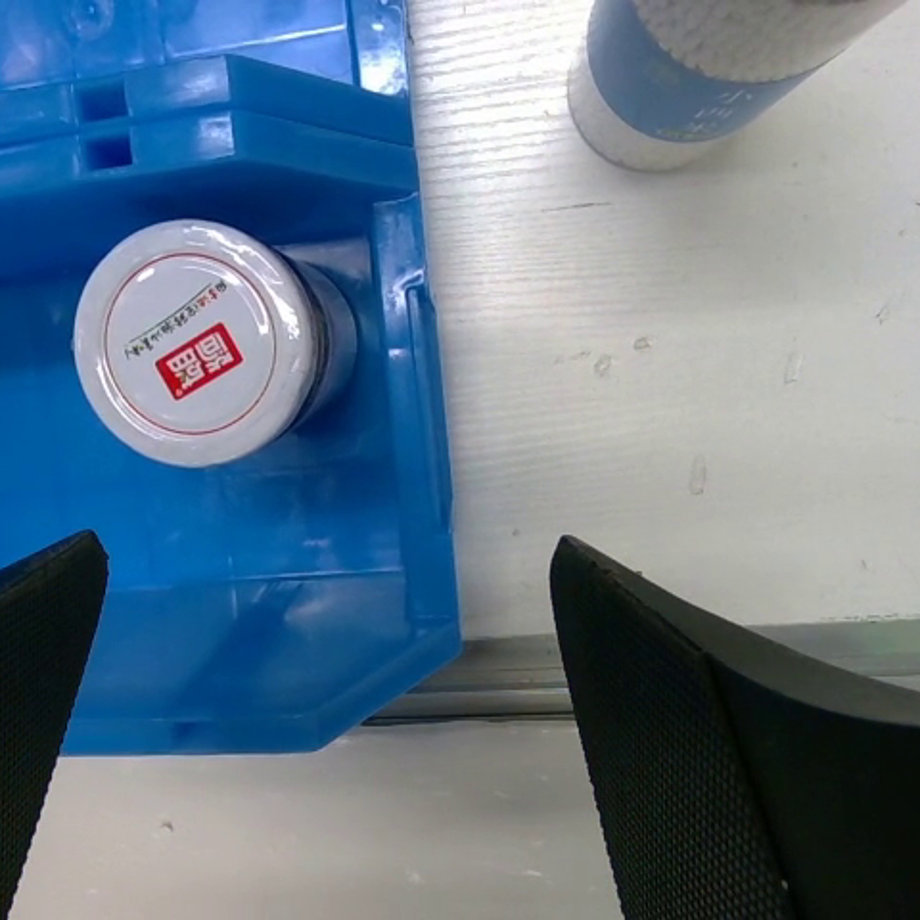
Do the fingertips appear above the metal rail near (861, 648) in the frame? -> yes
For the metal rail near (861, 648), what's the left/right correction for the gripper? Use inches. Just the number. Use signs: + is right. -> +7.4
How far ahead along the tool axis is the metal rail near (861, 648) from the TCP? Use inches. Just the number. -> 1.6
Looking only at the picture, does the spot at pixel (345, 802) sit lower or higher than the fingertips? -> lower
